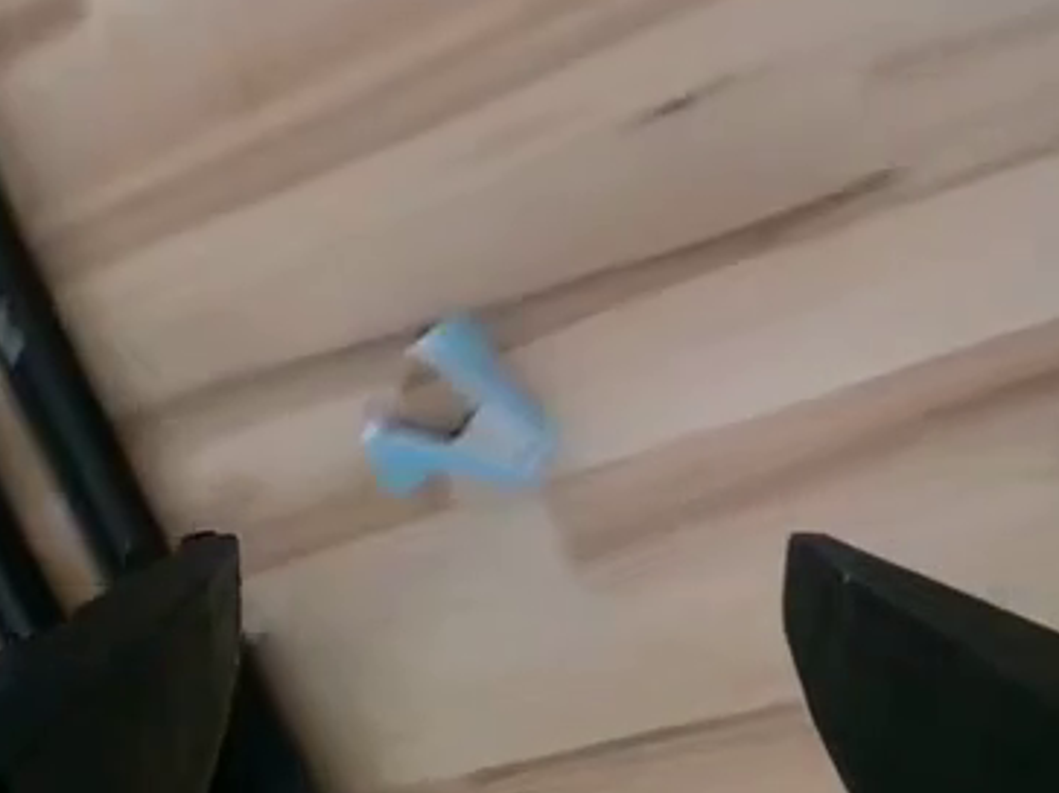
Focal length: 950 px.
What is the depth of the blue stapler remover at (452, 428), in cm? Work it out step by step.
Actual size ~ 5.0 cm
Opposite edges: (381, 483), (514, 383)
Size in the image = sqrt((514 - 381)**2 + (483 - 383)**2) = 166 px
Depth = focal length * actual size / size in the image = 950 * 5.0 / 166 = 28.6 cm
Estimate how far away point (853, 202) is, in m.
0.257
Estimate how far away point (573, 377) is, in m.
0.286
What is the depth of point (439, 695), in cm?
32.4
